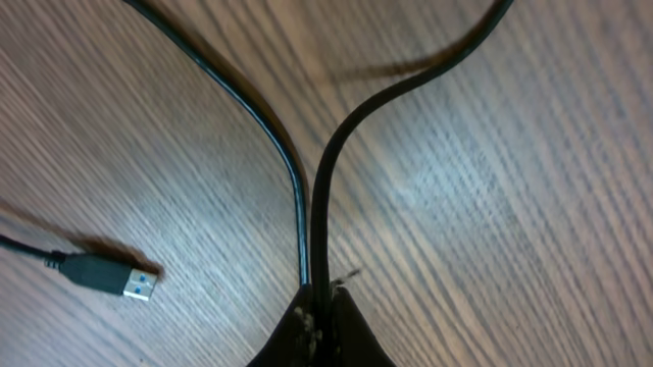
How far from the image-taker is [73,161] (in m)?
0.15

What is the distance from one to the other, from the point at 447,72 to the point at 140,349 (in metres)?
0.21

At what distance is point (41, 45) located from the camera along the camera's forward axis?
0.13 metres

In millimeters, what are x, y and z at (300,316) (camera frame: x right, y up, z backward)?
(-6, -29, -72)

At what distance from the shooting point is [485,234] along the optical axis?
0.16 m

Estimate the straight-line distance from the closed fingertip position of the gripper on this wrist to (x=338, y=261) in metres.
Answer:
0.07

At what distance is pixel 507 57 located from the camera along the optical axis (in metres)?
0.13

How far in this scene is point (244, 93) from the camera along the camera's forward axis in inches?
5.42

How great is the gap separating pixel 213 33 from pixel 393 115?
80 millimetres

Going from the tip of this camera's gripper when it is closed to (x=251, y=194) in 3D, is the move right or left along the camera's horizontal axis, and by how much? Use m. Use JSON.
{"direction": "left", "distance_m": 0.034}

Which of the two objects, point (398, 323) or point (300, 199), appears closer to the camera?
point (300, 199)

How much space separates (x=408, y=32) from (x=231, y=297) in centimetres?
14.9

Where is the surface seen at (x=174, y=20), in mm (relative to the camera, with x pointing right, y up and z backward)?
(-60, 65, -130)

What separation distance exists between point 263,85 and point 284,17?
0.03 m

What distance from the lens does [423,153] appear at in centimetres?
14.4

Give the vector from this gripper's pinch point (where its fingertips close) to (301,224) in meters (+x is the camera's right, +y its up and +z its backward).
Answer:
(-0.011, 0.015, -0.058)

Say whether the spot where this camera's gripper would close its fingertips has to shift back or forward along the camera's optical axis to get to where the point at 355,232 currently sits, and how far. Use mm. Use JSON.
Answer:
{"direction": "forward", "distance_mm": 62}

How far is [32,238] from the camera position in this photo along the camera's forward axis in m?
0.16

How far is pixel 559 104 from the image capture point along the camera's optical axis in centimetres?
13.6

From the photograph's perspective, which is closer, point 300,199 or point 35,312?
point 300,199

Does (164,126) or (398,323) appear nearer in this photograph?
(164,126)

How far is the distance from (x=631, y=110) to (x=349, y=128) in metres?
0.12

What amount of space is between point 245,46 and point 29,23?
8.7cm

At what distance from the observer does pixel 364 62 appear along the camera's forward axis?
0.13 metres

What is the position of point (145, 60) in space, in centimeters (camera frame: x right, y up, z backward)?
(-7.5, 5.1, -13.5)
